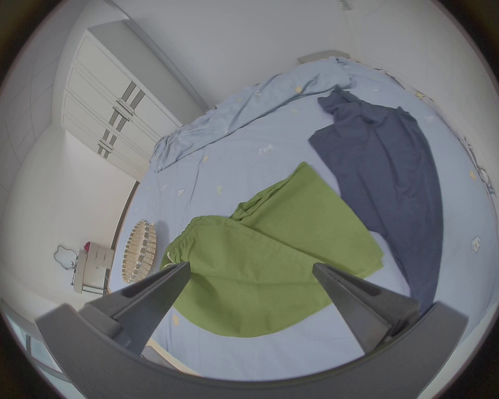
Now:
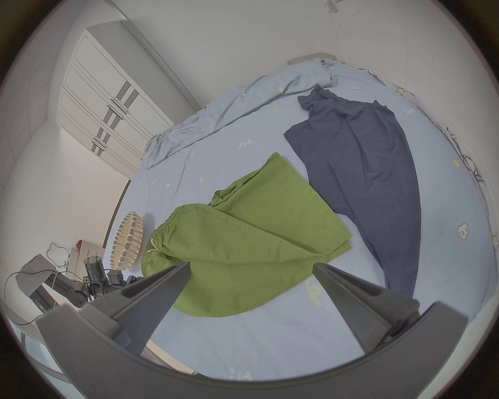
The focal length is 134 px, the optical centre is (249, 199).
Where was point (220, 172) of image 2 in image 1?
[240, 180]
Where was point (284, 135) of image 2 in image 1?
[309, 141]
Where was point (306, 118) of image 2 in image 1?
[331, 122]
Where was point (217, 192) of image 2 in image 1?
[240, 204]
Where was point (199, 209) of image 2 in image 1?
[220, 222]
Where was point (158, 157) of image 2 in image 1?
[168, 160]
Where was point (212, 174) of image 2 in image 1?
[231, 182]
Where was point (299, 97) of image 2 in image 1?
[320, 99]
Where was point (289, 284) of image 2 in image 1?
[323, 304]
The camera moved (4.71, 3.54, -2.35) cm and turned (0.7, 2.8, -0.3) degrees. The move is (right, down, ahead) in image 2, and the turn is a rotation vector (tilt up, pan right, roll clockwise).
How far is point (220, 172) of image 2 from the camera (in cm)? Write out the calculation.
Same point in image 1: (240, 180)
Lens distortion: small
With the camera's turn undone = (240, 180) rotated by (-0.7, -2.8, 0.3) degrees = (234, 182)
Disparity in x = 234 − 220 = 14 px
Pixels from centre = 234 − 249 = -15 px
Depth = (focal length × move right − pixels from centre × move ahead) / disparity = (134 × 4.71 − (-15) × (-2.35)) / 14 = (631.14 − 35.25) / 14 = 595.89 / 14 = 42.6 cm
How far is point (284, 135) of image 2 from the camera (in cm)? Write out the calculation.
Same point in image 1: (309, 141)
Lens distortion: too large to triangulate
Estimated depth ≈ 38.6 cm
